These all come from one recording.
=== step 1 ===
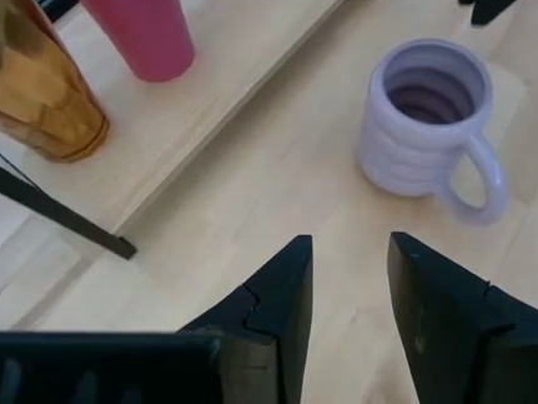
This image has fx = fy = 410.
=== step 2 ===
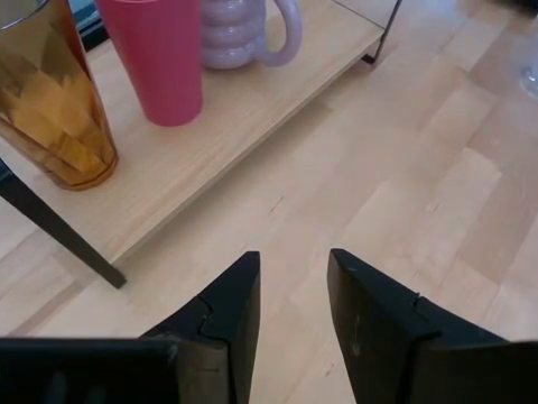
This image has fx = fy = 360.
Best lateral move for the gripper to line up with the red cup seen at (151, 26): left.
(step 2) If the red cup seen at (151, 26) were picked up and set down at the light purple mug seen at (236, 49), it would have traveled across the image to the right.
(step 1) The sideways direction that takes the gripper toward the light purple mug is right.
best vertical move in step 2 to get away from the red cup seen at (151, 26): down
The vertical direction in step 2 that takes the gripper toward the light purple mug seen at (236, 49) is up.
